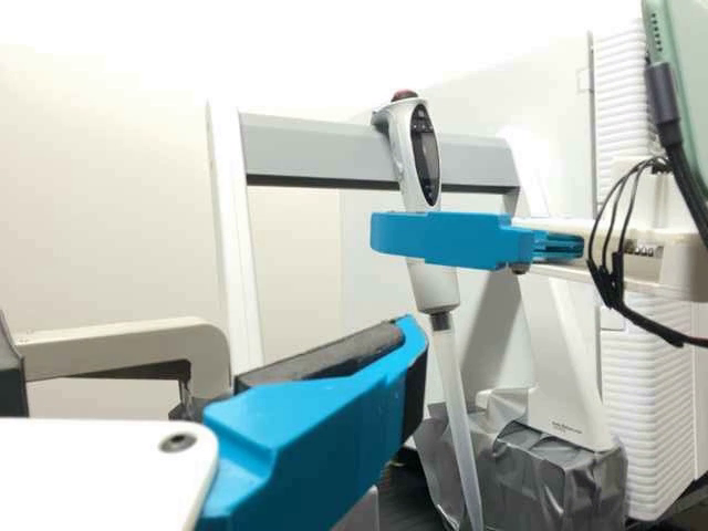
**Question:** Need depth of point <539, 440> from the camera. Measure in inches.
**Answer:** 16.1

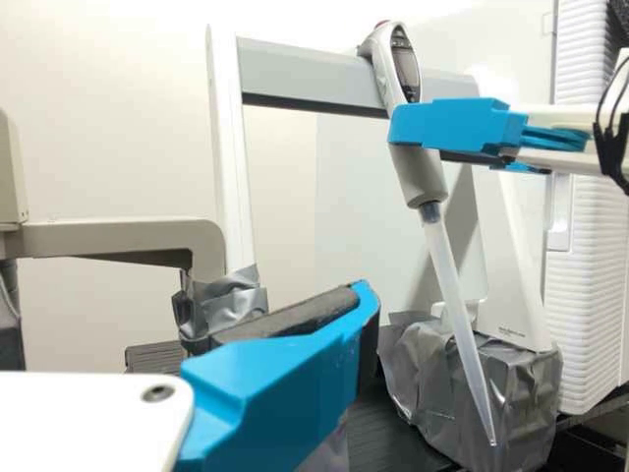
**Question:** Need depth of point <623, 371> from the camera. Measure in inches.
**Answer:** 19.7

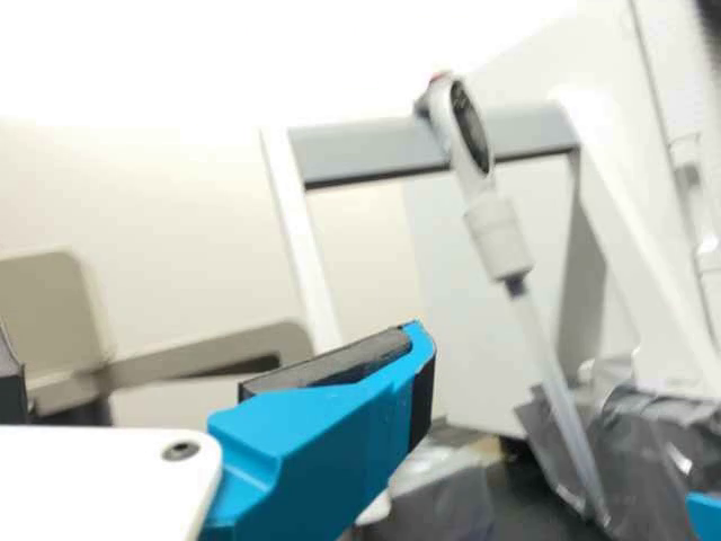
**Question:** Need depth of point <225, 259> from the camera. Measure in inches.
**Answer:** 36.8

